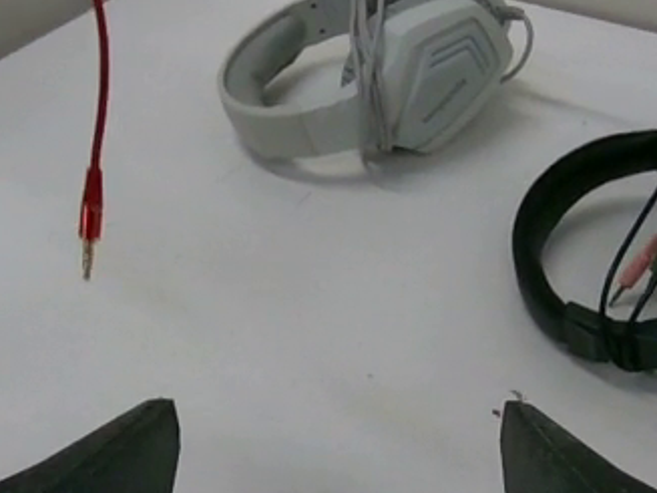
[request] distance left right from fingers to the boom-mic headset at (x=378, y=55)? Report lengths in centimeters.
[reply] For the boom-mic headset at (x=378, y=55): 1.2 centimetres to the right.
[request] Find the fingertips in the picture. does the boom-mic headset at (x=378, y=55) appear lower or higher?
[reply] The boom-mic headset at (x=378, y=55) is higher in the picture.
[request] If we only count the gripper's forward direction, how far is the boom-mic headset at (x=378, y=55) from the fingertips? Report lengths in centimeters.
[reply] 36.2 centimetres.
